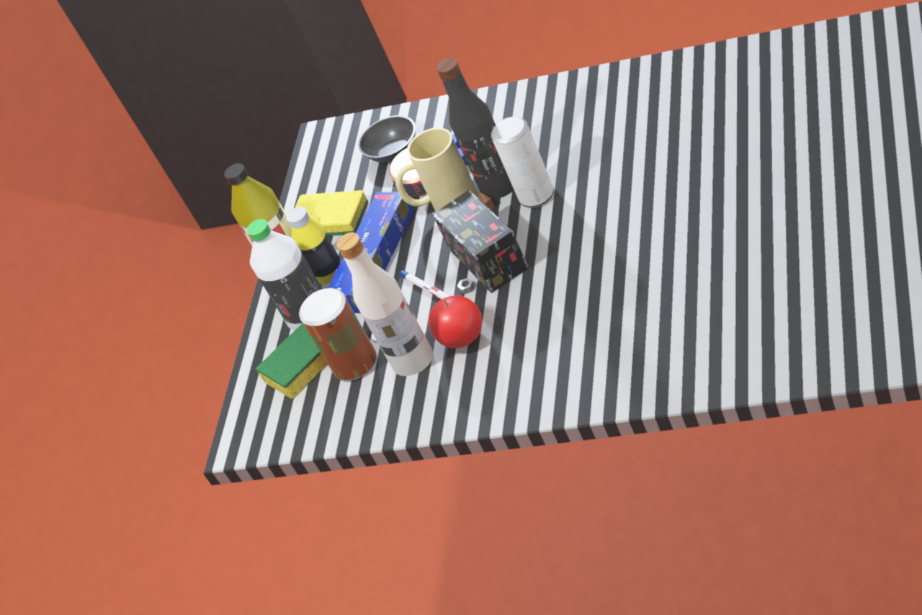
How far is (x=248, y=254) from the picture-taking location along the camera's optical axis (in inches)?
153.06

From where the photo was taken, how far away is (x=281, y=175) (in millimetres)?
3841

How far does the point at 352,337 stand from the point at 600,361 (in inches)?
13.18

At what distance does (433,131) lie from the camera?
2.345m

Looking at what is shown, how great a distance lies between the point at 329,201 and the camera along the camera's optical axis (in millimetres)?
2459

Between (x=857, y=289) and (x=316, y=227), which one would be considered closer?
(x=857, y=289)

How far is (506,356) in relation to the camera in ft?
7.045

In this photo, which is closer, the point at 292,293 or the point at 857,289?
the point at 857,289

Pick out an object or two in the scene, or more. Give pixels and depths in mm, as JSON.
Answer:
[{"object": "bottle", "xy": [474, 132], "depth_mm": 2282}]

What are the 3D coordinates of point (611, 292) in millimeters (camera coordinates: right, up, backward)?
(200, 20, -2161)

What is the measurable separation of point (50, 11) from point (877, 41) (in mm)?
3348

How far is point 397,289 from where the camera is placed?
6.903 feet

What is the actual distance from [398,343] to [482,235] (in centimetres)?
19.6

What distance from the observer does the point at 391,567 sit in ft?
10.129

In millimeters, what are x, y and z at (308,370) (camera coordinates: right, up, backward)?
(-209, -86, -2230)

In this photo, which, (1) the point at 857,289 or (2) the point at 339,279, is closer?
(1) the point at 857,289

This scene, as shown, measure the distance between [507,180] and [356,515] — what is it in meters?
1.074

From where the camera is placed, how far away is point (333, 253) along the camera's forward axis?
2.350 metres
